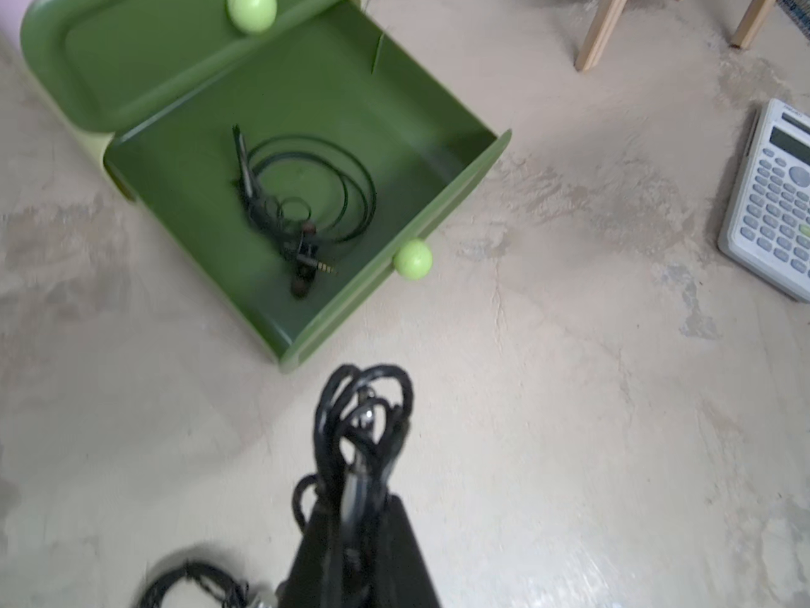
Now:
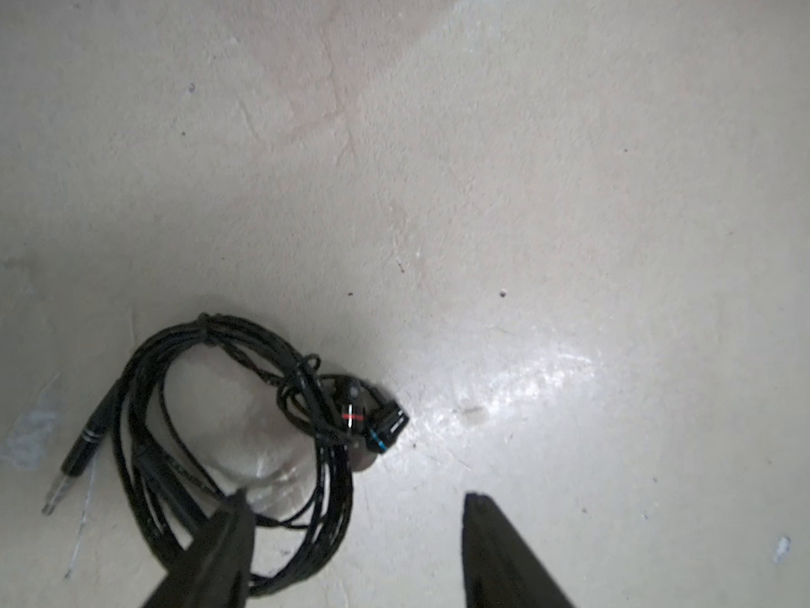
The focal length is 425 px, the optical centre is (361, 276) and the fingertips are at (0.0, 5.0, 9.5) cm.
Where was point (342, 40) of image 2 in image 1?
[264, 400]
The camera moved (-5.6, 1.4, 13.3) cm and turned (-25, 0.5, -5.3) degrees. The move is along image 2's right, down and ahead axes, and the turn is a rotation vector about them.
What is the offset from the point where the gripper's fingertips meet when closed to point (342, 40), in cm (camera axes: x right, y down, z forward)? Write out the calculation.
Same point in image 1: (264, 400)
Lens distortion: small, but non-square pixels can throw off triangulation
Estimated depth ≈ 12.2 cm
Right of the camera ≈ -0.6 cm
Down from the camera ≈ -6.3 cm
Offset = (right, down, depth) - fingertips = (-0.6, -6.3, 12.2) - (0.0, 5.0, 9.5) = (-0.6, -11.3, 2.7) cm
Between the fingers? no
